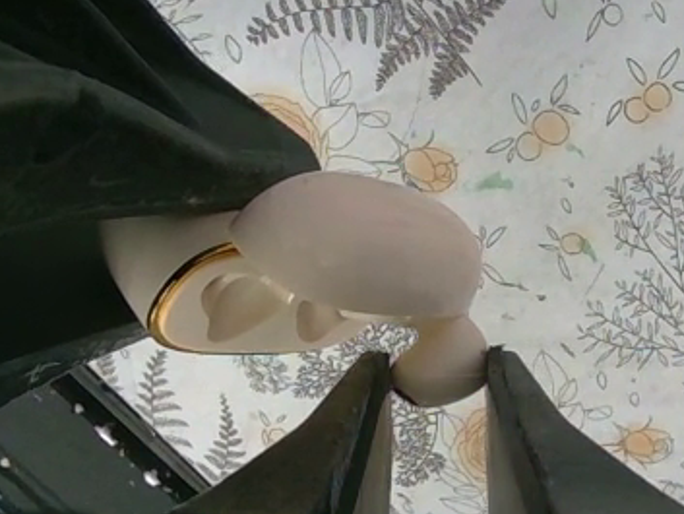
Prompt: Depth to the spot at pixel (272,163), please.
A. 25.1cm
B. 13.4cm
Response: B. 13.4cm

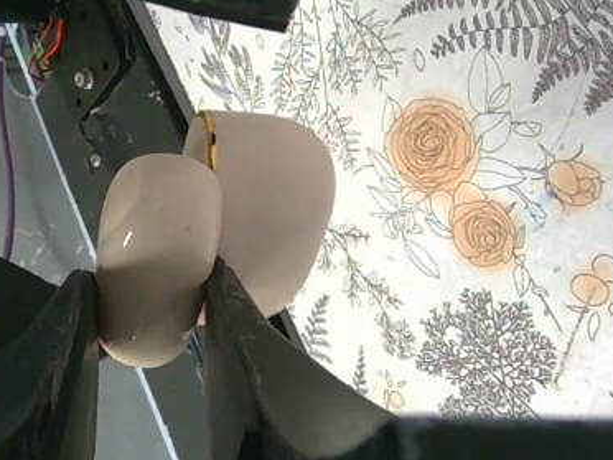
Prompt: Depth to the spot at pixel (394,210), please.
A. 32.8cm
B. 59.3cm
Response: A. 32.8cm

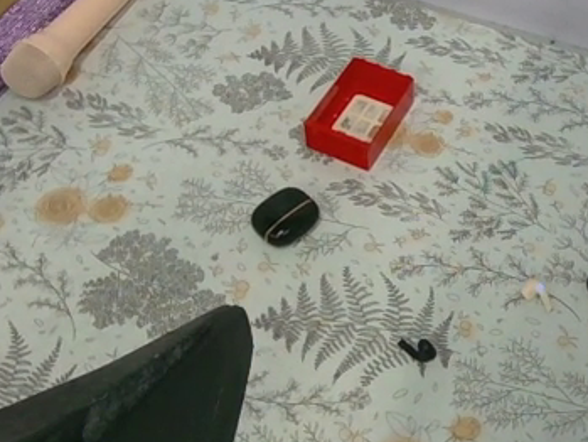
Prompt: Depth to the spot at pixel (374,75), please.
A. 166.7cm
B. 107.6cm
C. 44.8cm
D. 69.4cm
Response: D. 69.4cm

